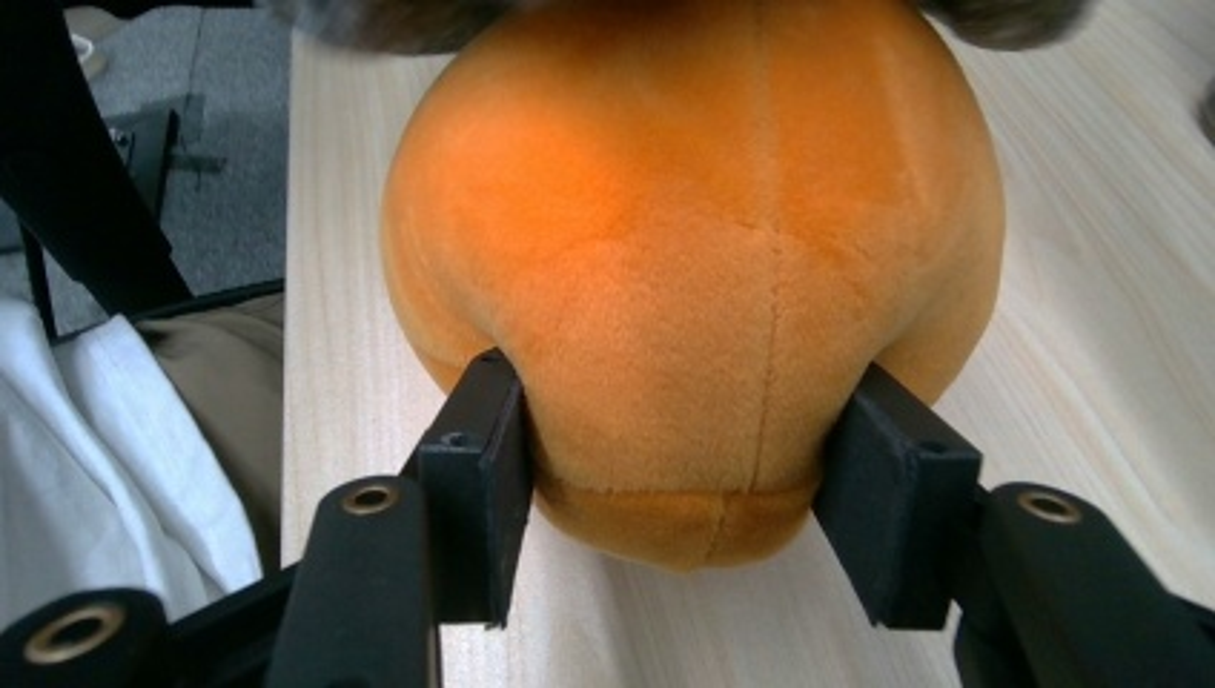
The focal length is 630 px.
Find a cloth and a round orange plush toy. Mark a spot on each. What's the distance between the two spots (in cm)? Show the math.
Cloth: pixel (118, 505), depth ~ 22.8 cm
Round orange plush toy: pixel (694, 207), depth ~ 7.2 cm
Offset across the image ~ 20.5 cm
Depth offset = 22.8 - 7.2 = 15.6 cm
Distance = sqrt(offset across the image**2 + depth offset**2) = sqrt(20.5**2 + 15.6**2) = 25.8 cm
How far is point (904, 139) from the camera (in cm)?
7.4
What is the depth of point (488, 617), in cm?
7.5
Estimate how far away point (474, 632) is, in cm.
15.4
